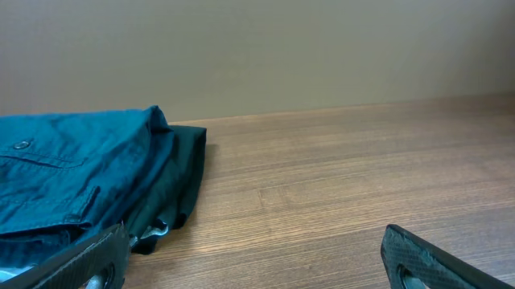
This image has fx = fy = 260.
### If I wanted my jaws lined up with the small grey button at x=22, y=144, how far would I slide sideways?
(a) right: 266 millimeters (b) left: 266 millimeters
b

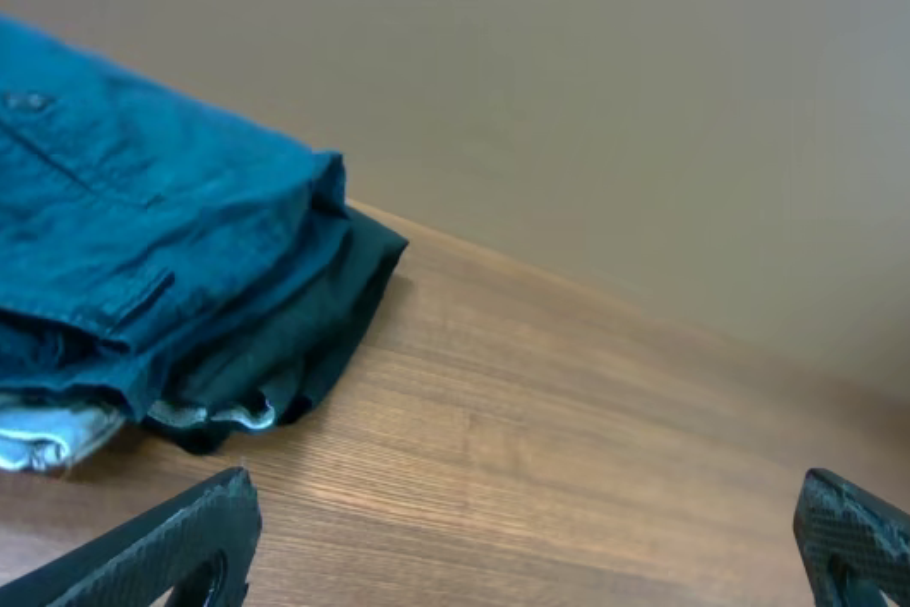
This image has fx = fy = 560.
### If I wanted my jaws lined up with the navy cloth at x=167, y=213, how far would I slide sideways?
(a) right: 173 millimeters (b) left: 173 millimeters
b

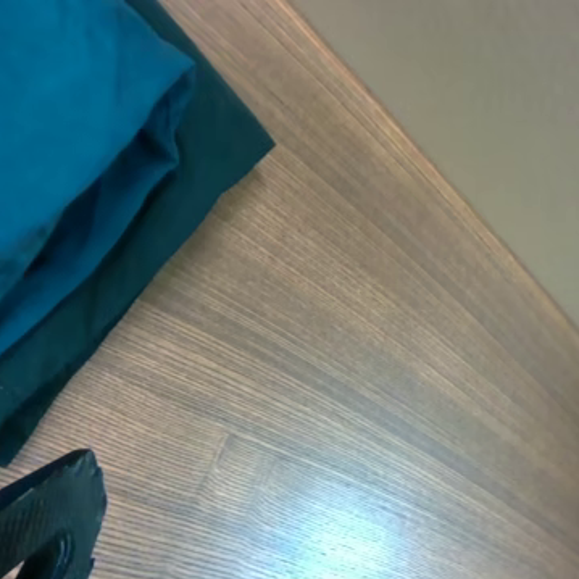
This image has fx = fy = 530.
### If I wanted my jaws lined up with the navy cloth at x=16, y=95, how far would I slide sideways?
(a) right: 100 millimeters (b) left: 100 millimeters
b

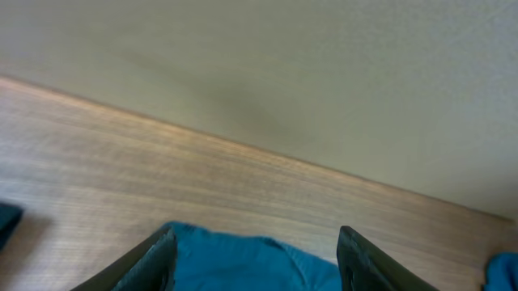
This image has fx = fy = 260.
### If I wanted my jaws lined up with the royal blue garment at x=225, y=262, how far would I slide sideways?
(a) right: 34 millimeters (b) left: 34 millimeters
b

